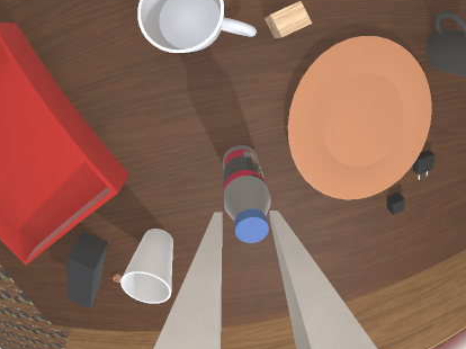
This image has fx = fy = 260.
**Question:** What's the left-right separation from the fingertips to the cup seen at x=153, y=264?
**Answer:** Left by 112 millimetres.

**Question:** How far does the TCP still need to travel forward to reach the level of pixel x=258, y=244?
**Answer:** ~214 millimetres.

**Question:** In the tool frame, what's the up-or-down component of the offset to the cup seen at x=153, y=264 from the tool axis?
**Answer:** Down by 163 millimetres.

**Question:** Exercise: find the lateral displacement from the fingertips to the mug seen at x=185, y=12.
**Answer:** Left by 61 millimetres.

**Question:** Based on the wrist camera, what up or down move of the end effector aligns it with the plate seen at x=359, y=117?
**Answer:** Up by 18 millimetres.

